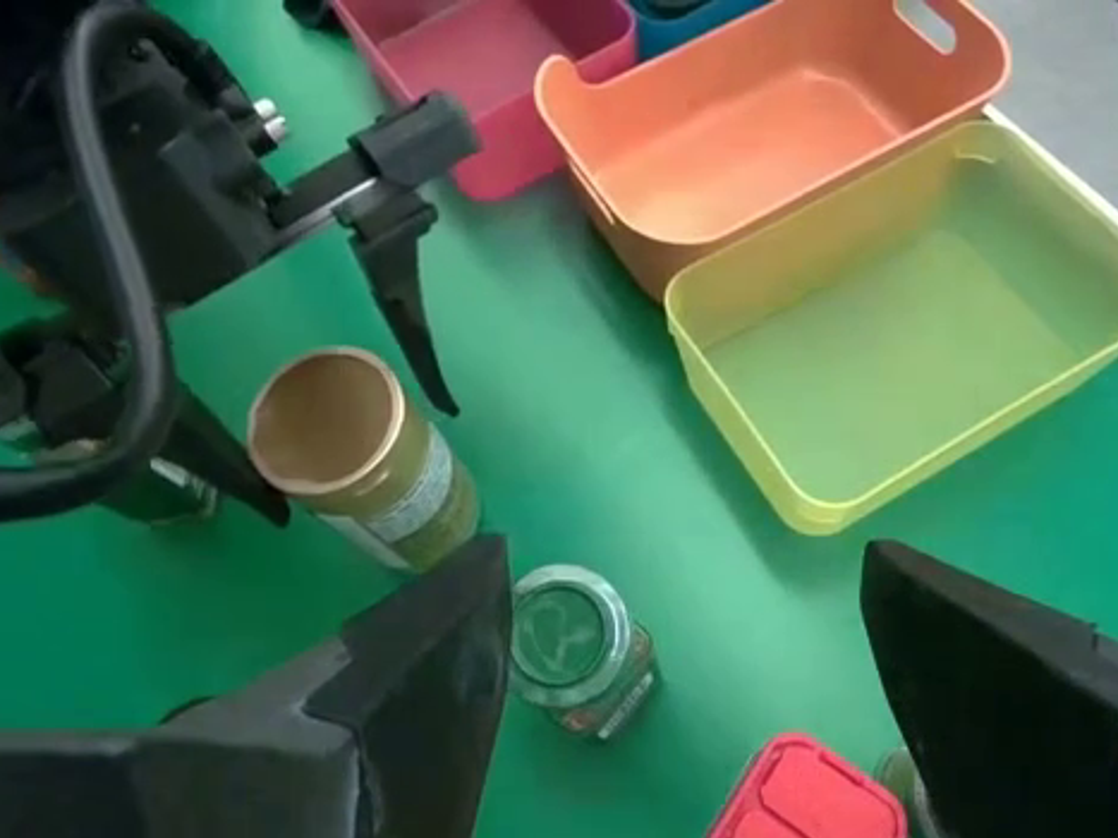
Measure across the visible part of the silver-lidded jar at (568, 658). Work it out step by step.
True span ≈ 4.1 cm
Edges: (537, 706), (614, 590)
Apparent span = √((614 − 537)² + (706 − 590)²) = 139 px
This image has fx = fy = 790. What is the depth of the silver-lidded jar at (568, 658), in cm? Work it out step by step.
Distance from the camera = focal length × true span ÷ apparent span = 790 × 4.1 ÷ 139 = 23.3 cm
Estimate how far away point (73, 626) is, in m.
0.371
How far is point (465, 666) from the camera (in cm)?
8.4
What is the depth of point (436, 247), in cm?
44.6
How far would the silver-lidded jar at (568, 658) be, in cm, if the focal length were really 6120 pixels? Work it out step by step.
Distance from the camera = focal length × true span ÷ apparent span = 6120 × 4.1 ÷ 139 = 180.5 cm
